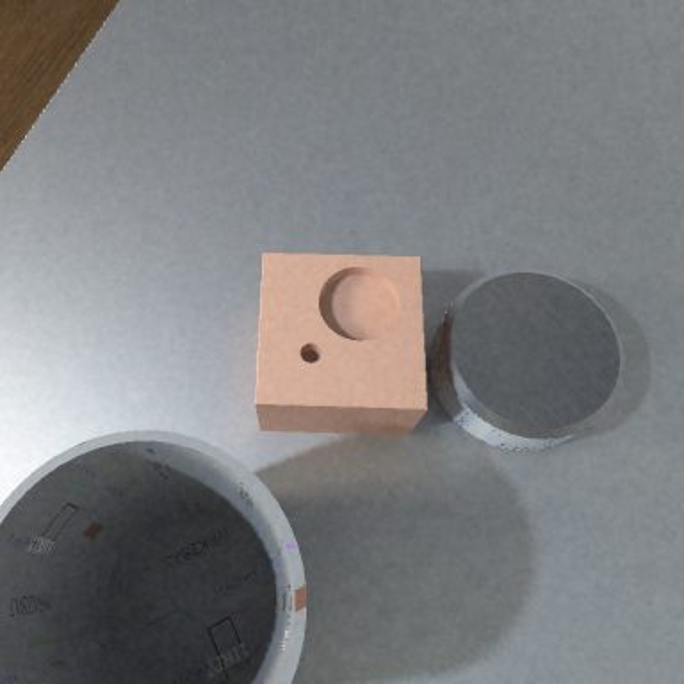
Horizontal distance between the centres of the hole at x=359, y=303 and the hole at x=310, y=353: 3 cm
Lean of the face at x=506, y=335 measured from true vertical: 90 deg
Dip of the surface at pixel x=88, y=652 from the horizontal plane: 85 deg
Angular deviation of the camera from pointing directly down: 21 deg
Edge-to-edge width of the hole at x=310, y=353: 1 cm
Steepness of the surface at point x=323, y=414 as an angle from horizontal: 89 deg
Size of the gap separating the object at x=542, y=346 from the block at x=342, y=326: 1 cm
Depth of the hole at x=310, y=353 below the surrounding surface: 1 cm
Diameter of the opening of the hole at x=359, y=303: 4 cm
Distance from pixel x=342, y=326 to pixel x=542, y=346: 9 cm
